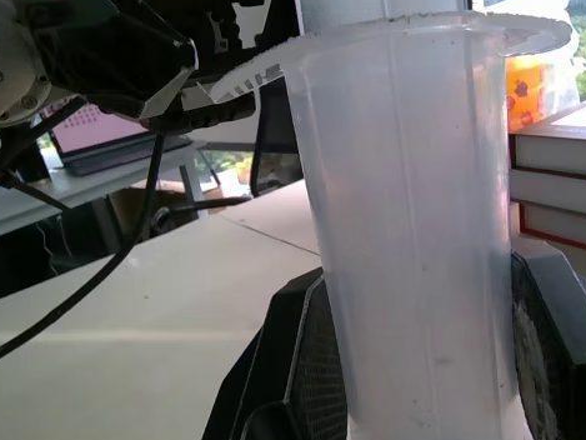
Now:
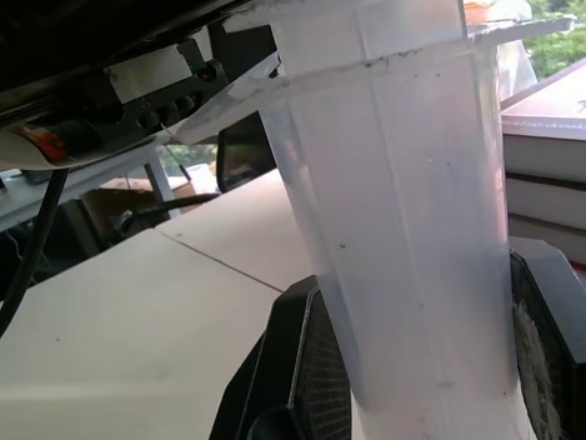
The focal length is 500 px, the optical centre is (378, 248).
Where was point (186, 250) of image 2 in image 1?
[247, 234]
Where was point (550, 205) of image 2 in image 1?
out of view
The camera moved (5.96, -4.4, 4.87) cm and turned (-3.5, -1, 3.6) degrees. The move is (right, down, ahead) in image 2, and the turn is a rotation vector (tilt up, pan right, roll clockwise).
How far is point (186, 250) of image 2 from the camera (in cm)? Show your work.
In image 1: (247, 234)
Lens distortion: small
With the camera's turn undone = (247, 234) rotated by (3.5, 1, -3.6) degrees = (254, 211)
Disparity in x = 254 - 186 = 68 px
Pixels from centre = 254 - 378 = -124 px
Depth = (focal length · move right - pixels from centre · move ahead) / disparity = (500 · 5.96 - (-124) · 4.87) / 68 = (2980 - (-603.88)) / 68 = 3583.88 / 68 = 52.7 cm
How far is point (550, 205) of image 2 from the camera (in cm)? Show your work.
In image 1: out of view, so can't triangulate
Depth ≈ 33.5 cm
